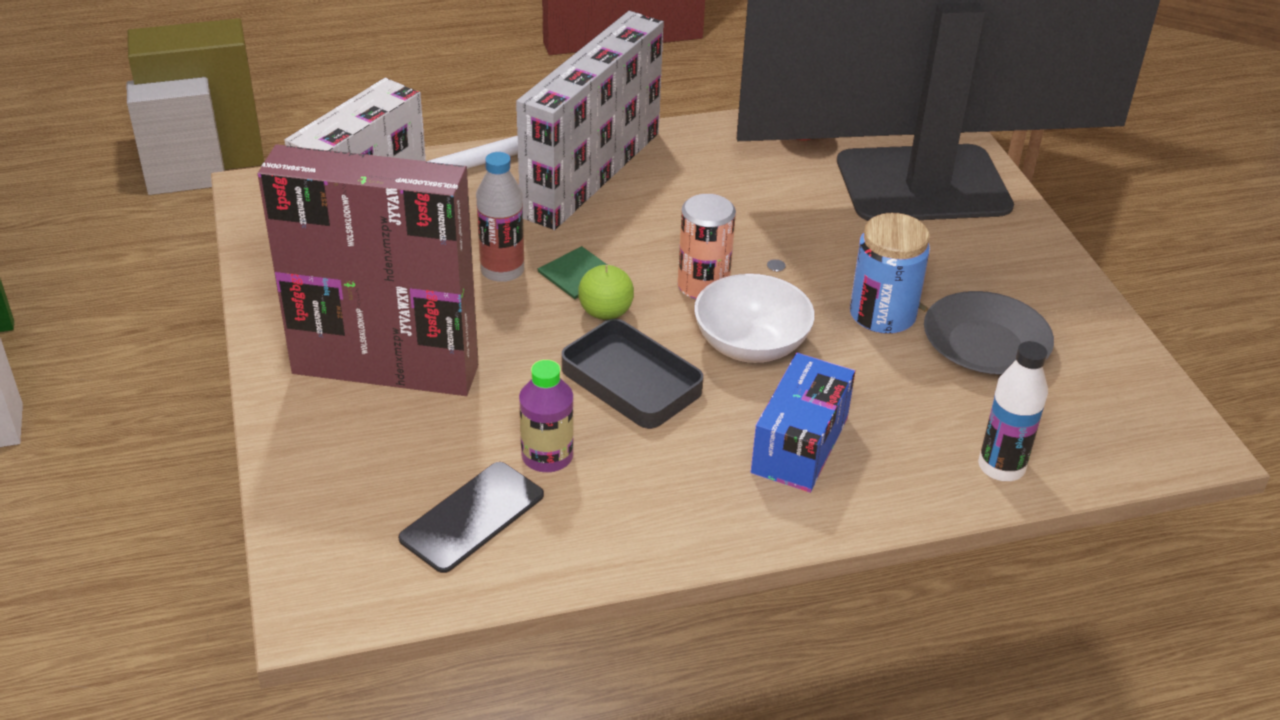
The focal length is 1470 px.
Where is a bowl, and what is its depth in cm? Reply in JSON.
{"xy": [754, 317], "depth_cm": 181.3}
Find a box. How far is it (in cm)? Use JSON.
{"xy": [802, 422], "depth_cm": 157.6}
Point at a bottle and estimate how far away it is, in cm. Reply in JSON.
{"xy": [546, 419], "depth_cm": 156.0}
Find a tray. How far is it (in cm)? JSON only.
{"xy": [632, 373], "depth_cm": 173.5}
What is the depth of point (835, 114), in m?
1.956
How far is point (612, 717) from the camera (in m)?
2.440
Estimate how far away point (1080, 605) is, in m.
2.647
